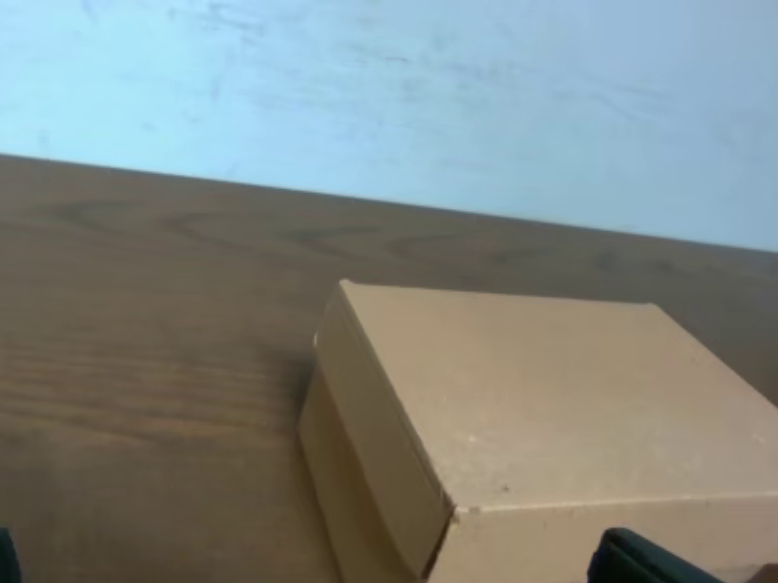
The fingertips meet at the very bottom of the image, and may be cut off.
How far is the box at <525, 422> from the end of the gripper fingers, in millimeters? 160
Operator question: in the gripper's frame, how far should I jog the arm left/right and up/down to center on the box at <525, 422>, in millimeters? 85 right, 56 down
